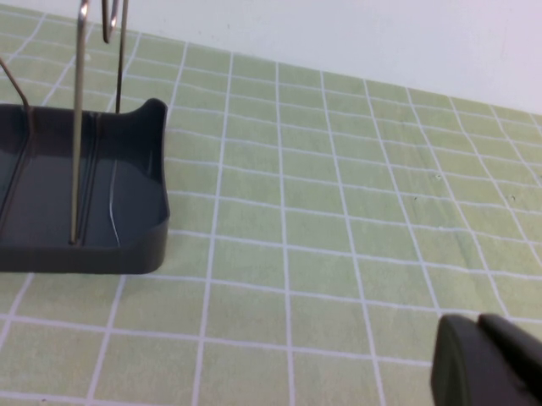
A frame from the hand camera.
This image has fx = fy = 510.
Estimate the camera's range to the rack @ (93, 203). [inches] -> 13.1 in
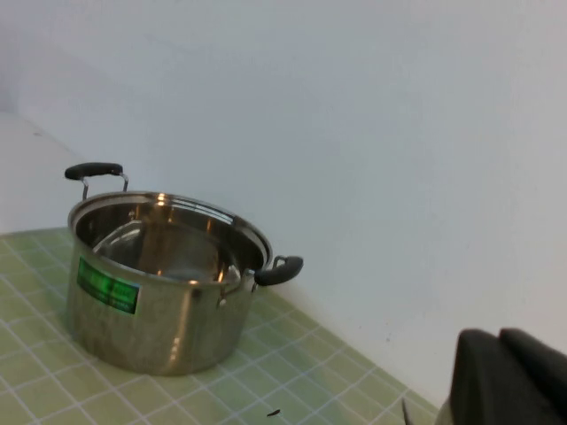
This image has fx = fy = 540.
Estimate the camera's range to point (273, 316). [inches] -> 29.2 in
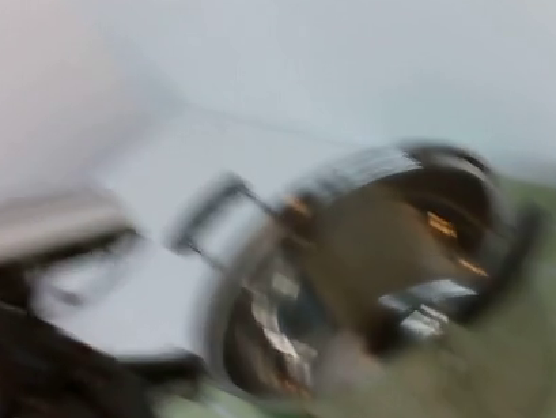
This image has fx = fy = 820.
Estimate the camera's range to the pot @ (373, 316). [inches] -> 25.3 in
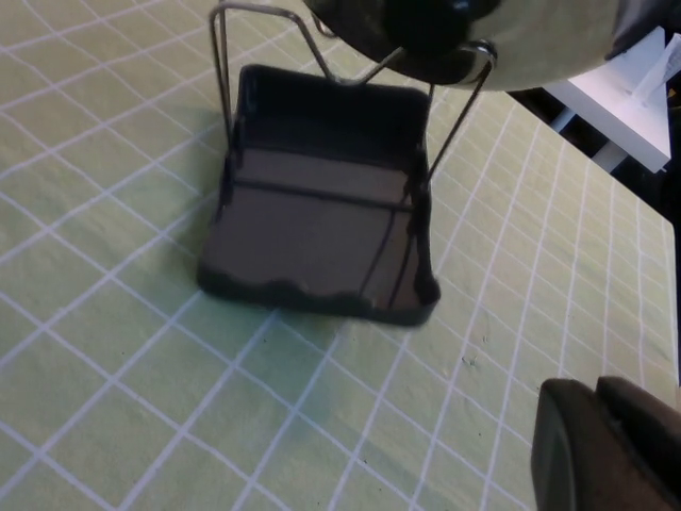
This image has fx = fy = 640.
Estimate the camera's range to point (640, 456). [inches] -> 3.4 in
